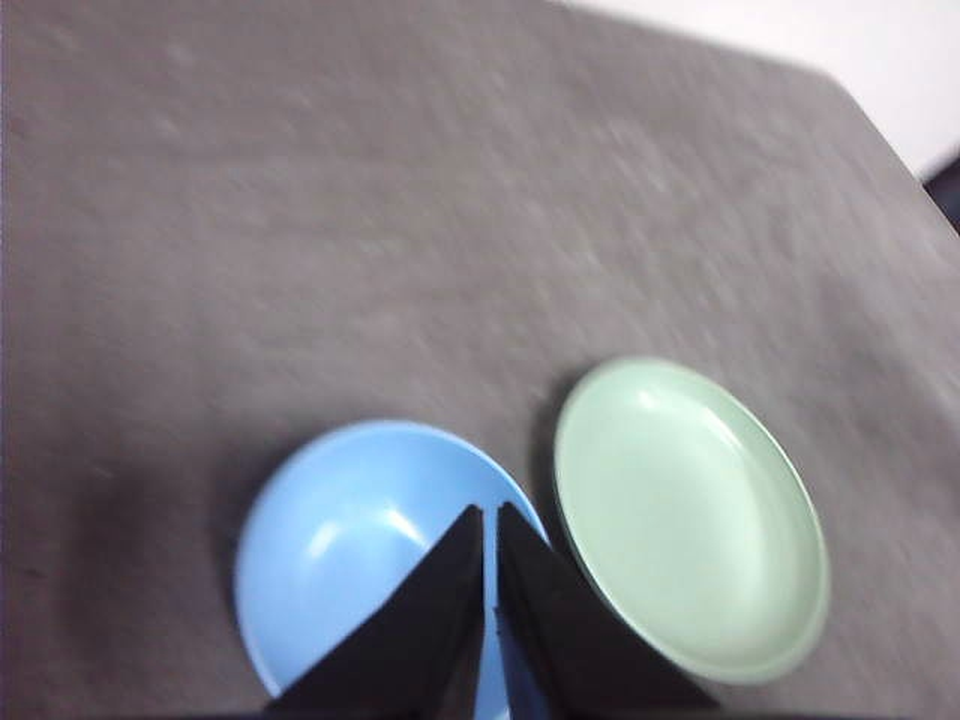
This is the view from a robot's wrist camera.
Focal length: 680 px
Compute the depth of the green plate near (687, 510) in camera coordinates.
0.437 m
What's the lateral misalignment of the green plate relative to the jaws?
right: 0.125 m
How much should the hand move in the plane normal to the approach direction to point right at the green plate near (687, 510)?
right: 0.125 m, down: 0.172 m
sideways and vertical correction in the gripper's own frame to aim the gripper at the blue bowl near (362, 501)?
left: 0.064 m, down: 0.110 m
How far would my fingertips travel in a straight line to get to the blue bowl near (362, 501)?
0.223 m
